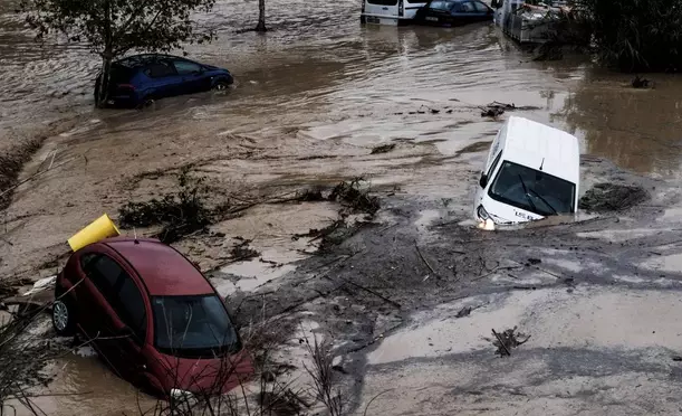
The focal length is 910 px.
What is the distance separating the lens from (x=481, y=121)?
20443mm

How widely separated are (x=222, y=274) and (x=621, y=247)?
5.67 m

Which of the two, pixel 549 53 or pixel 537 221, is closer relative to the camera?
pixel 537 221

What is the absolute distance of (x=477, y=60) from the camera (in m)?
27.1

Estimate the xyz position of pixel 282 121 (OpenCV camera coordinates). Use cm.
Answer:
(-131, -195, 2055)

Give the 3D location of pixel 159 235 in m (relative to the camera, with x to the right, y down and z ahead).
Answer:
(-2.79, 0.42, 13.95)

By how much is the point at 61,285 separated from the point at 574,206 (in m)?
7.45

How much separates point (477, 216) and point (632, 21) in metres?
13.8

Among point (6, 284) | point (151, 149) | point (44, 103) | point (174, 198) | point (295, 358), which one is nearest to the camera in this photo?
point (295, 358)

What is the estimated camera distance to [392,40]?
30294 millimetres

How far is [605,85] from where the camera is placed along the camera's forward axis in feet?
79.6

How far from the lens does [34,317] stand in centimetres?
554

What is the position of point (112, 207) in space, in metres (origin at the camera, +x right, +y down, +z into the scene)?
(-3.87, -0.01, 15.37)

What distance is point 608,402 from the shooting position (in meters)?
9.32

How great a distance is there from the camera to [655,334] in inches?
425

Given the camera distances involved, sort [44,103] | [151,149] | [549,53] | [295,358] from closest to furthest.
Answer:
1. [295,358]
2. [151,149]
3. [44,103]
4. [549,53]

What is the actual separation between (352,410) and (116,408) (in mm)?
2347

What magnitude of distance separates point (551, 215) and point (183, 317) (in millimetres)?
6350

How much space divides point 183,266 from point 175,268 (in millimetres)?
149

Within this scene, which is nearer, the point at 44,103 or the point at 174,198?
the point at 174,198

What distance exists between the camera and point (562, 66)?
26496 mm

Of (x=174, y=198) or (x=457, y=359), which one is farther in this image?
(x=174, y=198)

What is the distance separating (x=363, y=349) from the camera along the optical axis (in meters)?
10.4
